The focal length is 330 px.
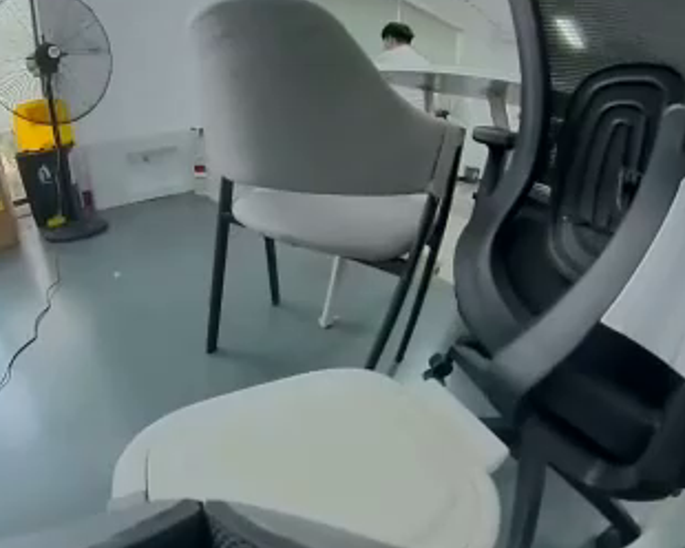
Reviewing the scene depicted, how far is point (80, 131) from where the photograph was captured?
1899 mm

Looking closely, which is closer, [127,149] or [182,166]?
[127,149]

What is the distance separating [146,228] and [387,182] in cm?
173.6

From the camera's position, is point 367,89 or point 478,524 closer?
point 478,524

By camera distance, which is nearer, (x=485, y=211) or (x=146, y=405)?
(x=485, y=211)

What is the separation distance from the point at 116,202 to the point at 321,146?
2391 millimetres

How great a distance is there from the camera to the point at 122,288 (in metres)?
1.127

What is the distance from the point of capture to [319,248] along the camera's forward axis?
64.2 cm

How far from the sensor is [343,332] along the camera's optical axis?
3.617 feet

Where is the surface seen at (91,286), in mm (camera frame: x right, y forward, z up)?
(-999, 1106, -14)

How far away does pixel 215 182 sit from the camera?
2326 mm

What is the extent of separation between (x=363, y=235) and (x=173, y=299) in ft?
2.685

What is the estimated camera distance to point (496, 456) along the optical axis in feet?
0.906

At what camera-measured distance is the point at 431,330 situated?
1.210 metres

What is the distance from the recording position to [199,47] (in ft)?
1.382

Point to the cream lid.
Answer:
[359,438]

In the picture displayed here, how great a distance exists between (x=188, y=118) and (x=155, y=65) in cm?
50.5

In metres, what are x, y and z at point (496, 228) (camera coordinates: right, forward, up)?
(0.190, 0.439, 0.058)
